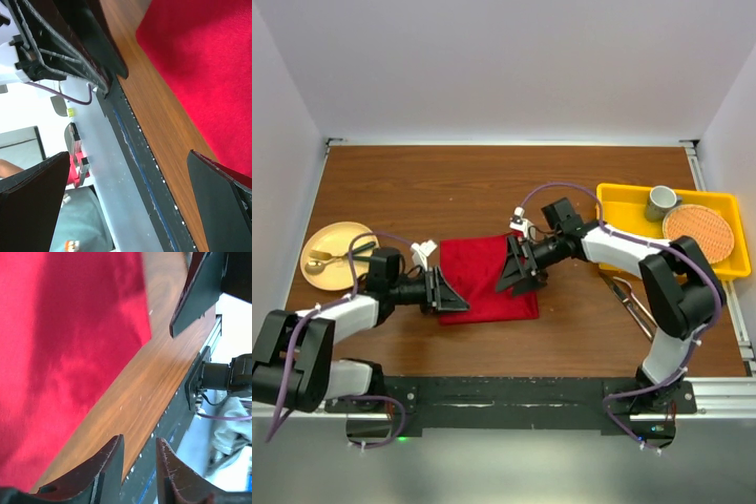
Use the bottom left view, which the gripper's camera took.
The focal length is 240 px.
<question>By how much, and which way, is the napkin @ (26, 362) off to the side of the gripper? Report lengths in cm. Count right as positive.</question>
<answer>-7.2</answer>
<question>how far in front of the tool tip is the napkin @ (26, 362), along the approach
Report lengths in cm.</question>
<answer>3.8</answer>
